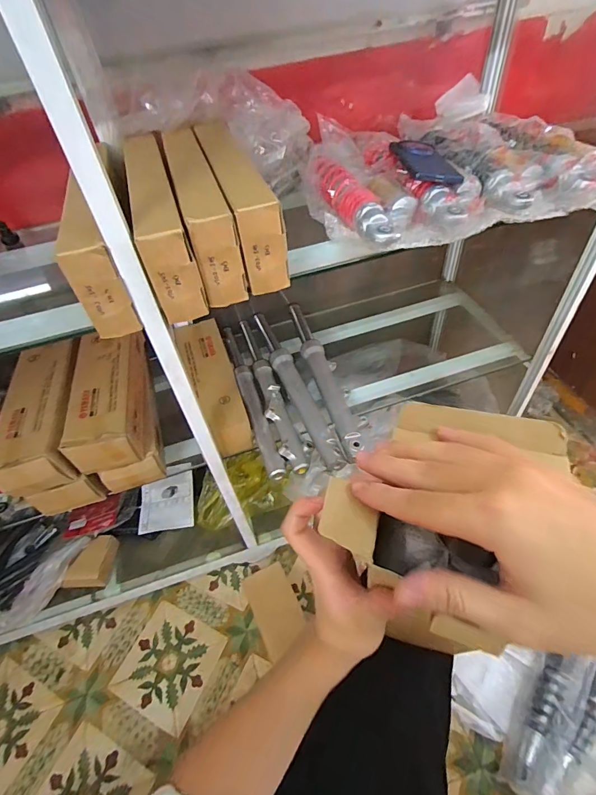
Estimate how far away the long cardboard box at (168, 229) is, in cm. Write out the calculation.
Edges: (128, 138), (187, 322)
Physical size ≈ 27.3 cm
Size in pixels = sqrt((187 - 128)^2 + (322 - 138)^2) = 193 px
Focal length ≈ 400 px
Depth = focal length * physical size / size in pixels = 400 * 27.3 / 193 = 56.6 cm
